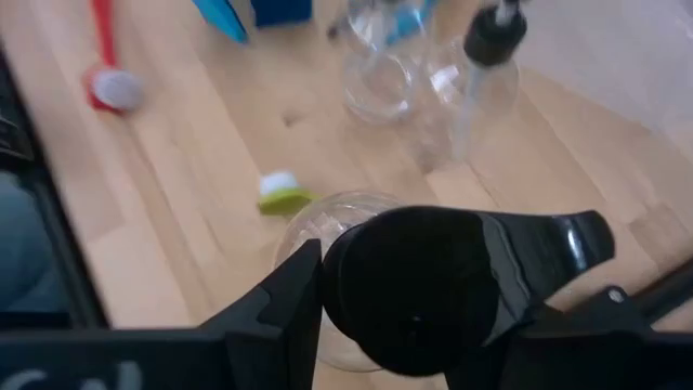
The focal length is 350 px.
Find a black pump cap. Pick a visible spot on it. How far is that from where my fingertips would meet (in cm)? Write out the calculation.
Where the fingertips would meet: pixel (379, 252), depth ~ 10.9 cm
Black pump cap: pixel (492, 41), depth ~ 19.7 cm
Ahead = object depth - fingertip depth = 19.7 - 10.9 = 8.8 cm
Right of the fingertips ~ 7.2 cm
Down from the fingertips ~ -10.4 cm
Distance = sqrt(ahead**2 + right**2 + down**2) = sqrt(8.8**2 + 7.2**2 + (-10.4)**2) = 15.4 cm
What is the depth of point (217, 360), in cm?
3.4
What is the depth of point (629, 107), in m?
0.363
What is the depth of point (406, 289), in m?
0.067
